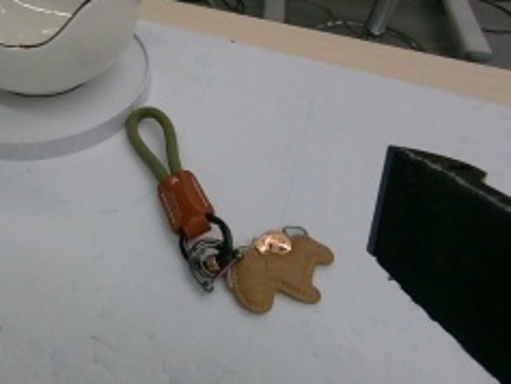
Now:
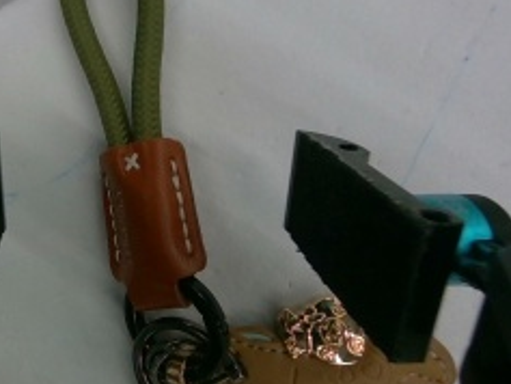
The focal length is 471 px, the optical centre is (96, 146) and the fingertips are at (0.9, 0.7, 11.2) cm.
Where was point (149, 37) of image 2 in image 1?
[173, 144]
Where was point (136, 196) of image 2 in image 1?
[179, 190]
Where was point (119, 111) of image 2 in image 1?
[163, 170]
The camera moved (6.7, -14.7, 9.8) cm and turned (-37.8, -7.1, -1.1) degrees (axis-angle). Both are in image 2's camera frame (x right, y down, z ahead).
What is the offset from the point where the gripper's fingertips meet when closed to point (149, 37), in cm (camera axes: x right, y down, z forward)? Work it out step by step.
Match in image 1: (173, 144)
Lens distortion: small
Corrected for the turn = (173, 144) rotated by (37.8, 7.1, 1.1) degrees = (271, -227)
Disparity in y = -227 - 37 = -264 px
Pixels from centre = -227 - 146 = -373 px
Depth = (focal length * move down - pixels from centre * move ahead) / disparity = (471 * (-14.7) - (-373) * 9.8) / (-264) = (-6923.7 - (-3655.4)) / (-264) = -3268.3 / (-264) = 12.4 cm
Right of the camera = (x - centre x) * depth / focal length = (149 - 96) * 12.4 / 471 = 1.4 cm
Down from the camera = (y - centre y) * depth / focal length = (37 - 146) * 12.4 / 471 = -2.9 cm
From the fingertips = (right, down, depth) - fingertips = (1.4, -2.9, 12.4) - (0.9, 0.7, 11.2) = (0.5, -3.6, 1.2) cm
Between the fingers? no
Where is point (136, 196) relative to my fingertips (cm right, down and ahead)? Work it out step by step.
Match in image 1: (179, 190)
Lens distortion: small
Corrected for the turn = (179, 190) rotated by (37.8, 7.1, 1.1) degrees = (267, -156)
Disparity in y = -156 - 196 = -352 px
Pixels from centre = -156 - 146 = -302 px
Depth = (focal length * move down - pixels from centre * move ahead) / disparity = (471 * (-14.7) - (-302) * 9.8) / (-352) = (-6923.7 - (-2959.6)) / (-352) = -3964.1 / (-352) = 11.3 cm
Right of the camera = (x - centre x) * depth / focal length = (136 - 96) * 11.3 / 471 = 1.0 cm
Down from the camera = (y - centre y) * depth / focal length = (196 - 146) * 11.3 / 471 = 1.2 cm
From the fingertips = (right, down, depth) - fingertips = (1.0, 1.2, 11.3) - (0.9, 0.7, 11.2) = (0.1, 0.5, 0.1) cm
Between the fingers? yes
